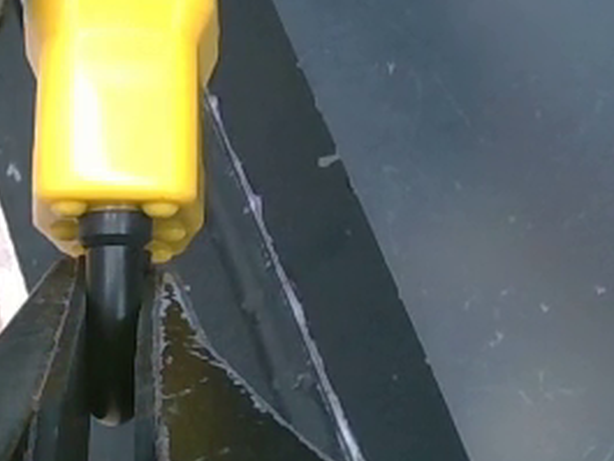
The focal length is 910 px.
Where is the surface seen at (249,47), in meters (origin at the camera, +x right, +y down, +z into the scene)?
(-0.027, -0.085, 0.416)

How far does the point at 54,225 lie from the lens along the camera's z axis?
4.78 inches

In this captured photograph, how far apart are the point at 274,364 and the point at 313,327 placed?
23 mm

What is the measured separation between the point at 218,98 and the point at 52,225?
0.29 meters

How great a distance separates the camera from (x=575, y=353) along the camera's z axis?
0.43m

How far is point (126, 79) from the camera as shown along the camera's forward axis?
0.12 metres

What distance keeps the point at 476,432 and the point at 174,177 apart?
0.999 feet

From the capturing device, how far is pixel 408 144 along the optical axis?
1.419ft

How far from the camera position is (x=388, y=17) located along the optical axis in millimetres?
453

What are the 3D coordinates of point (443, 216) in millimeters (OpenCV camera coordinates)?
(61, -7, 427)

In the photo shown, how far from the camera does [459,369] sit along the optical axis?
15.92 inches

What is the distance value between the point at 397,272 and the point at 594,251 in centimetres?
10.6

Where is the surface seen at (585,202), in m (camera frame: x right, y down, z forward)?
(0.132, -0.015, 0.462)

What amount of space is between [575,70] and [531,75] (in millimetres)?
29

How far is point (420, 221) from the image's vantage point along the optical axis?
0.42 m

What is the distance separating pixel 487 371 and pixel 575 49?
0.19 m

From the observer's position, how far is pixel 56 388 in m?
0.09

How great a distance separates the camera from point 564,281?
441 millimetres
